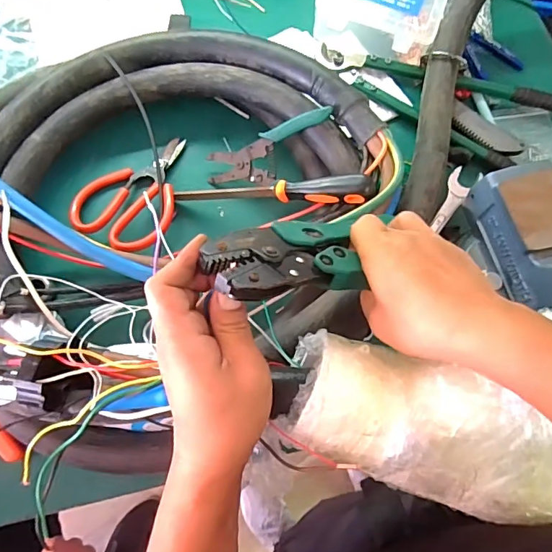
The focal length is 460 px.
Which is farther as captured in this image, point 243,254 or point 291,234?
point 291,234

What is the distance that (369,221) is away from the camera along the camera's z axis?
335 mm

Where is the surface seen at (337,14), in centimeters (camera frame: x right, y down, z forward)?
(8.2, -35.4, 61.5)

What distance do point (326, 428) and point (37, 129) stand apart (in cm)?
48.7

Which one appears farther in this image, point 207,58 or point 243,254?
point 207,58

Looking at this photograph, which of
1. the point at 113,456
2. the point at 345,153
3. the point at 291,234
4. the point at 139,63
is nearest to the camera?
the point at 291,234

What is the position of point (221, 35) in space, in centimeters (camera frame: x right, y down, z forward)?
(-6.7, -29.5, 56.2)

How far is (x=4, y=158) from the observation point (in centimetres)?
54.2

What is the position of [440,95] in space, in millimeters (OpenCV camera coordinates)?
(207, -227, 573)

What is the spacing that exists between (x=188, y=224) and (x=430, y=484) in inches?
15.60

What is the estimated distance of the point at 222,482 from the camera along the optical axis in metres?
0.272

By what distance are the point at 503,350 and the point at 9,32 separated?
694 millimetres

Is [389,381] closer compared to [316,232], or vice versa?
[389,381]

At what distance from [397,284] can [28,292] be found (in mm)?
368

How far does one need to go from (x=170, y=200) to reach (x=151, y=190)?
1.03 inches

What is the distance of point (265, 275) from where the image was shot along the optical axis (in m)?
0.287

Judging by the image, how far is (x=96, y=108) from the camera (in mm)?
565

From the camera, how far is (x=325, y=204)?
513 mm

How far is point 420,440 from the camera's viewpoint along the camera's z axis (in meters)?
0.303

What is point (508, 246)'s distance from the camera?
1.509 feet

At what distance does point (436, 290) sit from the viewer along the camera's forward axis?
0.924ft

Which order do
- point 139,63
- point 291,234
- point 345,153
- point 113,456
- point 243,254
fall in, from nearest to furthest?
1. point 243,254
2. point 291,234
3. point 113,456
4. point 345,153
5. point 139,63

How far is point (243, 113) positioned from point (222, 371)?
17.72 inches
